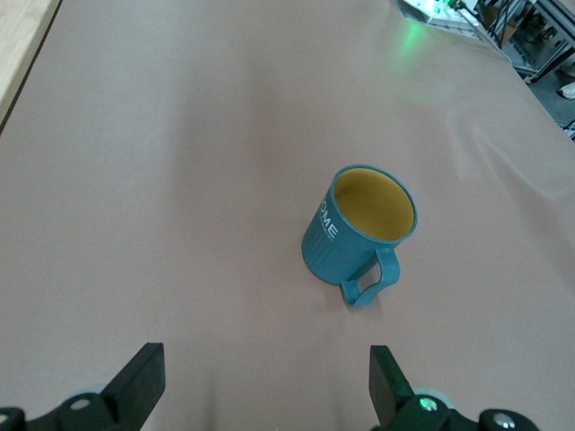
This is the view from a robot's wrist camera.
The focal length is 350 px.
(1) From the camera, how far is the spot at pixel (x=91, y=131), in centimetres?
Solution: around 37.0 cm
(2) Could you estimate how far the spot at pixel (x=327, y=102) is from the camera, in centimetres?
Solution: around 52.0 cm
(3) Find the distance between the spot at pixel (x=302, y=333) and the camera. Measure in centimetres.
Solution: around 30.8 cm
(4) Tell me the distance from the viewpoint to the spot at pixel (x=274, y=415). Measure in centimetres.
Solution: around 26.5 cm
